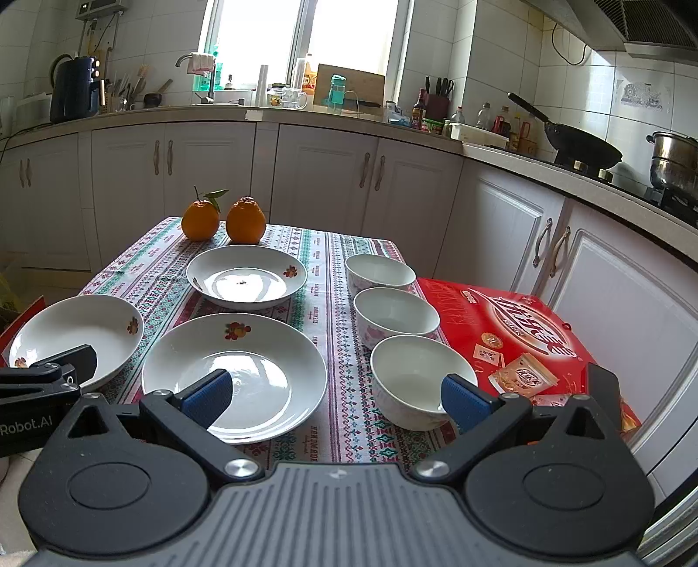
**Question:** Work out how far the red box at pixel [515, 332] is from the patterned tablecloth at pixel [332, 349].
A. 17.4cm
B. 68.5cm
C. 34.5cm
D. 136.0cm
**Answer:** C. 34.5cm

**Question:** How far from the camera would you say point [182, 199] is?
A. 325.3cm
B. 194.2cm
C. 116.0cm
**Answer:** C. 116.0cm

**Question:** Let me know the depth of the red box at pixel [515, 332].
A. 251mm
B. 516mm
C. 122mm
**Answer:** B. 516mm

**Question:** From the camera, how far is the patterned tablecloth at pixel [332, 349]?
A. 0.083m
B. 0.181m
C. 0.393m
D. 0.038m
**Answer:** C. 0.393m

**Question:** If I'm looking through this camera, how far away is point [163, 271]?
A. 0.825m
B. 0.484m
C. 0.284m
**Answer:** B. 0.484m

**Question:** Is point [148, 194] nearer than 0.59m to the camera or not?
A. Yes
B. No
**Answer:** B. No

